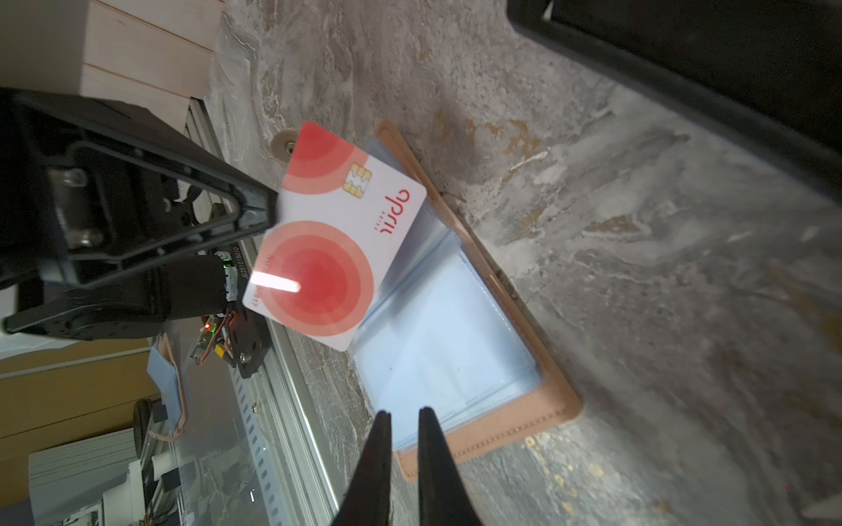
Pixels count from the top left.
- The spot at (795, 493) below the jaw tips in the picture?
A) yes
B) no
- A
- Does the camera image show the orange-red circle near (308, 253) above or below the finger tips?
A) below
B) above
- B
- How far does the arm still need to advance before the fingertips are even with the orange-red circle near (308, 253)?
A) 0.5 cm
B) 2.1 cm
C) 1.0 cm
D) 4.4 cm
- D
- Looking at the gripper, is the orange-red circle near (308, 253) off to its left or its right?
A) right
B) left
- B
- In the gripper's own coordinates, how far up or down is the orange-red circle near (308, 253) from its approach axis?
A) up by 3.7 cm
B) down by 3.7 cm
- A
